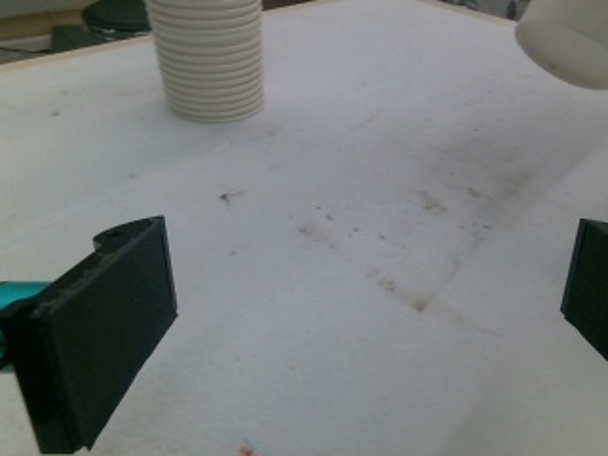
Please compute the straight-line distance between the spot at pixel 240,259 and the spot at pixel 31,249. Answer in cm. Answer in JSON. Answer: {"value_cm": 9.6}
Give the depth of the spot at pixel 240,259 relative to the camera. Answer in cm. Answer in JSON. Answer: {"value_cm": 19.6}
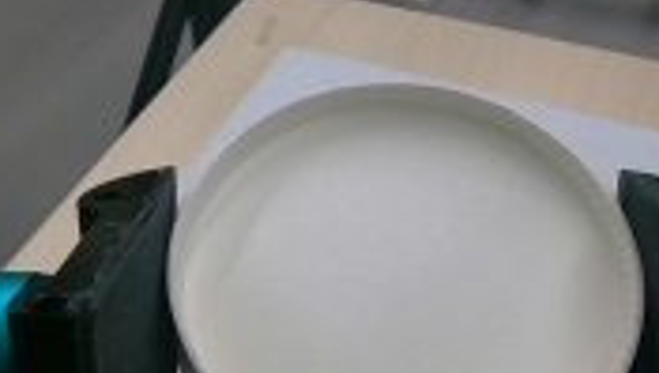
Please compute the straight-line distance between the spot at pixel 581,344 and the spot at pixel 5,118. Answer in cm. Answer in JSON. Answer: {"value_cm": 164.7}
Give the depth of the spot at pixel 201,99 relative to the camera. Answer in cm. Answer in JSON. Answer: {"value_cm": 63.0}
